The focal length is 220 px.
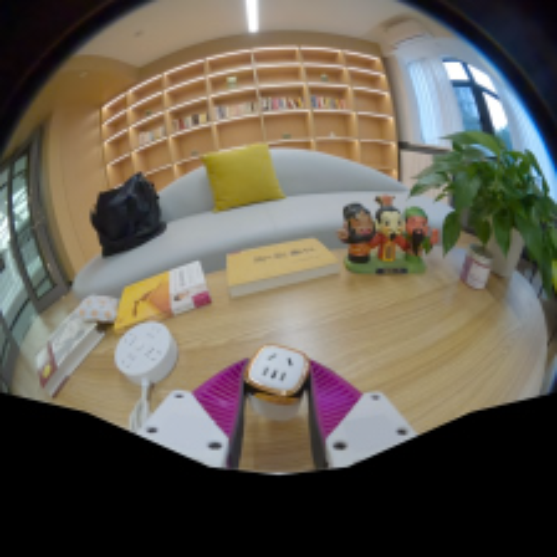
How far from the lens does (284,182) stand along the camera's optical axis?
118.9 centimetres

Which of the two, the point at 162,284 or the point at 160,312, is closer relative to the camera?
the point at 160,312

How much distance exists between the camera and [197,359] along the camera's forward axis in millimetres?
261

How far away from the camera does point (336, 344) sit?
0.847ft

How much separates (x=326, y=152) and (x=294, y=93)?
3.008ft

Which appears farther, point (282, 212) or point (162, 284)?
point (282, 212)

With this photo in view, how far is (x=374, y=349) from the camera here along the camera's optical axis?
24.1 centimetres

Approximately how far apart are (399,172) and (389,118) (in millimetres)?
801

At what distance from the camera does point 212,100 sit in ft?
5.764

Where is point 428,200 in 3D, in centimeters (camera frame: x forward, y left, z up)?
(100.2, -89.3, 46.1)

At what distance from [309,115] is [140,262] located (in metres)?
2.363

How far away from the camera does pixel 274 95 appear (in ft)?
6.315

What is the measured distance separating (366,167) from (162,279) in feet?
4.367

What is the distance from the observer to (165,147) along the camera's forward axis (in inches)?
82.65

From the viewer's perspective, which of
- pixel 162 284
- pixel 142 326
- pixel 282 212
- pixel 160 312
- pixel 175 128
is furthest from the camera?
pixel 175 128

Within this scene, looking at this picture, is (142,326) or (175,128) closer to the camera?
(142,326)

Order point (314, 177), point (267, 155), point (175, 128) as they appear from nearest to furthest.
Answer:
point (267, 155) < point (314, 177) < point (175, 128)

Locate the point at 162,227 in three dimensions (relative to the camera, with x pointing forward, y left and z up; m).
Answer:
(0.956, 0.578, 0.250)

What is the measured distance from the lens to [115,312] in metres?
0.326

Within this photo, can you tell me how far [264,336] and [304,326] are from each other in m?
0.056

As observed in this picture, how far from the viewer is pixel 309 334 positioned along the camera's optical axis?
279 mm

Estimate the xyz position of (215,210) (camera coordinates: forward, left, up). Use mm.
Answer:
(1119, 349, 370)

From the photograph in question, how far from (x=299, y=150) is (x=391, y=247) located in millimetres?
1133
